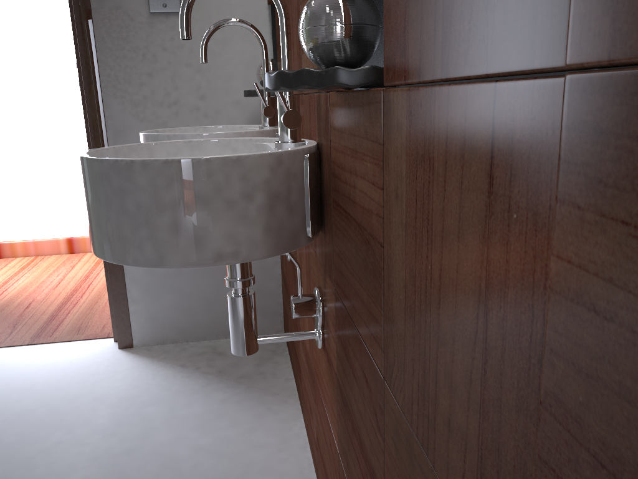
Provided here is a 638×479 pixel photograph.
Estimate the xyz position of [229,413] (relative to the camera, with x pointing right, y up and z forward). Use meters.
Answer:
(-0.28, -0.54, 1.72)

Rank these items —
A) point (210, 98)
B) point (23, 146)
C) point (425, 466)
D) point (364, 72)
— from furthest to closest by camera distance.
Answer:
1. point (23, 146)
2. point (210, 98)
3. point (364, 72)
4. point (425, 466)

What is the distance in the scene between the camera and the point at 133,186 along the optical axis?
2.68ft

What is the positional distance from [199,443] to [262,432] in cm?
18

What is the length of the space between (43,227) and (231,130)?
2.35 metres

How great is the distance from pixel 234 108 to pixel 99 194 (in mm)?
1262

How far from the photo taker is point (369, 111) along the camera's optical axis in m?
0.60

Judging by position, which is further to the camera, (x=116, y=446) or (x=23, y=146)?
(x=23, y=146)

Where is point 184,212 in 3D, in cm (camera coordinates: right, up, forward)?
(-20, 4, 82)

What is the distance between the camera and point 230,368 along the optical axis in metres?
2.02

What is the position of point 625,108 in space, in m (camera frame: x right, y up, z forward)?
(0.11, 0.05, 0.20)

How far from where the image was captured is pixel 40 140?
3443 millimetres

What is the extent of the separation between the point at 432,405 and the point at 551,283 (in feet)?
0.76

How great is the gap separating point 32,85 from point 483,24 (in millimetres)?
3646

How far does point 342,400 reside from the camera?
924 mm

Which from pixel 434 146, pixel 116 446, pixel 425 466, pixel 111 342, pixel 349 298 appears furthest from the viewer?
pixel 111 342

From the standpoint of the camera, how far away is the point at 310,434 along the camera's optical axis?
4.90 ft

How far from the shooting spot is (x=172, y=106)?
2.01 metres

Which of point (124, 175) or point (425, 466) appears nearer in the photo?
point (425, 466)

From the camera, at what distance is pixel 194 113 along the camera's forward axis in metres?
2.03

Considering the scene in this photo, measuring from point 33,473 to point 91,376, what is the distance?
535 millimetres

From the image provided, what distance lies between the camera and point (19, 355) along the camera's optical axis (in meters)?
2.17
